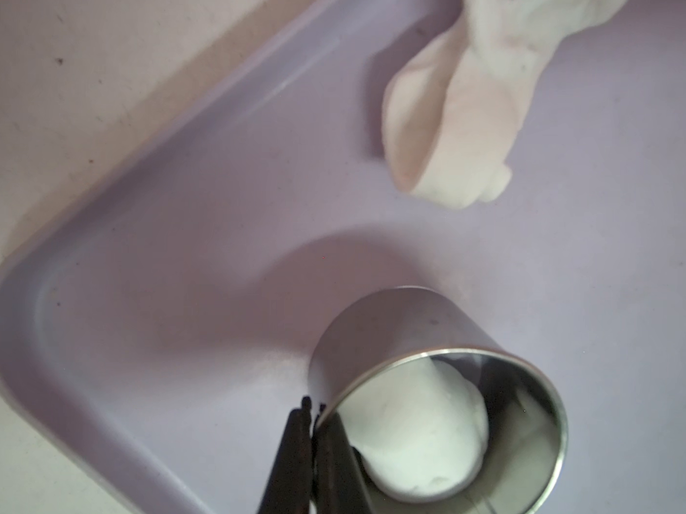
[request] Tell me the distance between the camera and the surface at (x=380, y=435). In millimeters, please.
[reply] 109 millimetres
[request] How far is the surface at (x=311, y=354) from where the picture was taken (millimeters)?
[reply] 118 millimetres
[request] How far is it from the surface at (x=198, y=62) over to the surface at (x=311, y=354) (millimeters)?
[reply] 94 millimetres
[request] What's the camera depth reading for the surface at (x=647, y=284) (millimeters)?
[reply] 129 millimetres
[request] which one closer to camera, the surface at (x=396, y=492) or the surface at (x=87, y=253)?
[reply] the surface at (x=87, y=253)
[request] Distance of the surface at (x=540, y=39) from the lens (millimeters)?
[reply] 88 millimetres
